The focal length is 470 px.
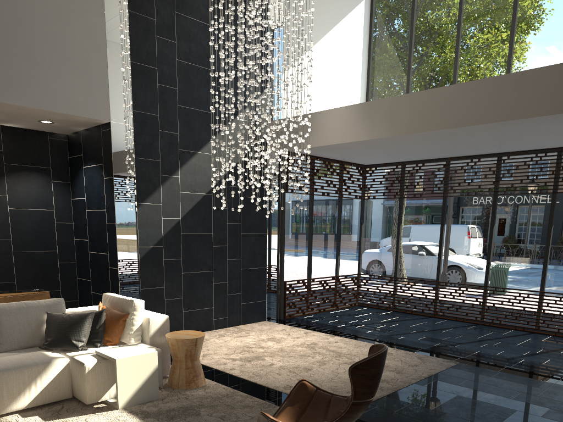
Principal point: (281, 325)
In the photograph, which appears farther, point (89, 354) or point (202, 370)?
point (202, 370)

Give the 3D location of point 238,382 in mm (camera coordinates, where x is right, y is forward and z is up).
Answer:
(-450, 4948, -599)

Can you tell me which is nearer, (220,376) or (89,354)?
(89,354)

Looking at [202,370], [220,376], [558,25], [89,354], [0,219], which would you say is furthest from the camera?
[558,25]

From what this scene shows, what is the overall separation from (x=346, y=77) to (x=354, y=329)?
15.5 feet

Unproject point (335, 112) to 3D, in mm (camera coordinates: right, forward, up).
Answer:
(790, 6919, 3095)

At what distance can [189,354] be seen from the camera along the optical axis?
4651 millimetres

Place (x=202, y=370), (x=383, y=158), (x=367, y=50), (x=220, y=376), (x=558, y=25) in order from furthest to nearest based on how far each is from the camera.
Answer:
1. (x=367, y=50)
2. (x=383, y=158)
3. (x=558, y=25)
4. (x=220, y=376)
5. (x=202, y=370)

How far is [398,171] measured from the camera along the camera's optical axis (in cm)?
882

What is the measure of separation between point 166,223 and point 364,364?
463cm

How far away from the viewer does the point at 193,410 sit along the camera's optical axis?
13.6 ft

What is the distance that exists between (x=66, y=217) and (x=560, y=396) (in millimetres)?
6566

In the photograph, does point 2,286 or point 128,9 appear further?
point 2,286

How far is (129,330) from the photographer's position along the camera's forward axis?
4679 millimetres

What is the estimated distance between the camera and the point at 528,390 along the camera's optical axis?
4.84 m

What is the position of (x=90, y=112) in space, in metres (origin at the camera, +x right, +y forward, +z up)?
(-2.22, 5.52, 2.48)

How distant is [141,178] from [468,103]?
4.11 meters

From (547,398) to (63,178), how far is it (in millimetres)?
6606

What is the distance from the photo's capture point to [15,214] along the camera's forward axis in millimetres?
6285

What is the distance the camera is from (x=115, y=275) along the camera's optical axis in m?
6.14

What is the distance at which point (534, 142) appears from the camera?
6.56m

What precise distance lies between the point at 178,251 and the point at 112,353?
2760mm

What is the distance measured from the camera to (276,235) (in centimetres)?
798
